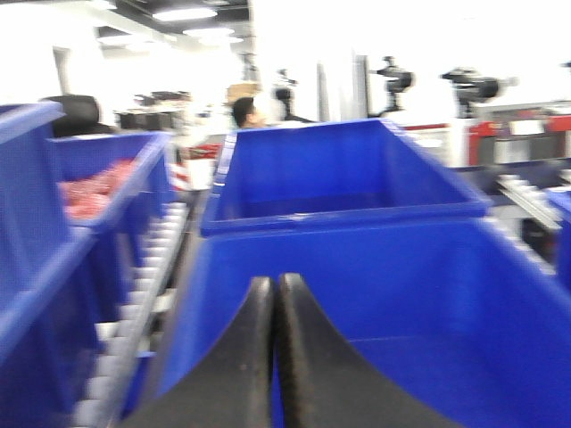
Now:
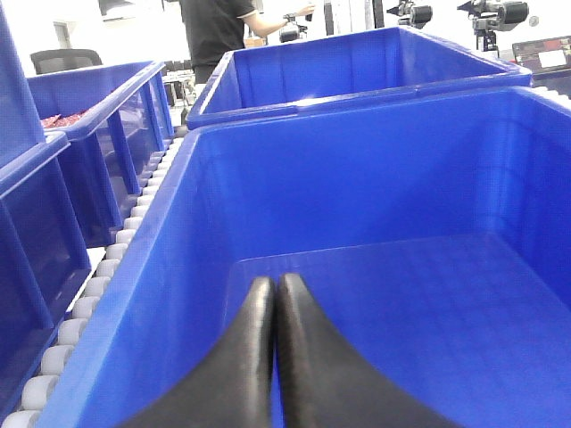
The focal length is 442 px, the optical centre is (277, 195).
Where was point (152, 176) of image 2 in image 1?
[151, 244]
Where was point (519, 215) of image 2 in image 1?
[479, 327]
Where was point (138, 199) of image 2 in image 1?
[139, 270]
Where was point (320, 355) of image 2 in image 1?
on the gripper
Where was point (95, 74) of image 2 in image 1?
[105, 142]
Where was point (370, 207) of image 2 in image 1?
[354, 308]
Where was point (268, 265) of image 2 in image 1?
hidden
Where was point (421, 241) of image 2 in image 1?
[397, 338]
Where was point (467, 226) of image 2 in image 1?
[436, 328]
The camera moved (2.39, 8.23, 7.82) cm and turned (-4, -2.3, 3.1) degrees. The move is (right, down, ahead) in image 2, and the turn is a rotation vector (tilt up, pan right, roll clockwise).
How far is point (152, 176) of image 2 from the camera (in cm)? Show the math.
In image 1: (151, 244)
Lens distortion: small
Corrected for the turn = (151, 244) rotated by (4, 2.3, -3.1) degrees = (173, 219)
Disparity in y = 219 - 176 = 43 px
Pixels from centre = 219 - 195 = 24 px
Depth = (focal length · move down - pixels from centre · move ahead) / disparity = (442 · 8.23 - 24 · 7.82) / 43 = (3637.66 - 187.68) / 43 = 3449.98 / 43 = 80.2 cm
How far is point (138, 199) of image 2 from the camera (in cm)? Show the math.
In image 1: (139, 270)
Lens distortion: small
Corrected for the turn = (139, 270) rotated by (4, 2.3, -3.1) degrees = (163, 245)
Disparity in y = 245 - 199 = 46 px
Pixels from centre = 245 - 195 = 50 px
Depth = (focal length · move down - pixels from centre · move ahead) / disparity = (442 · 8.23 - 50 · 7.82) / 46 = (3637.66 - 391) / 46 = 3246.66 / 46 = 70.6 cm
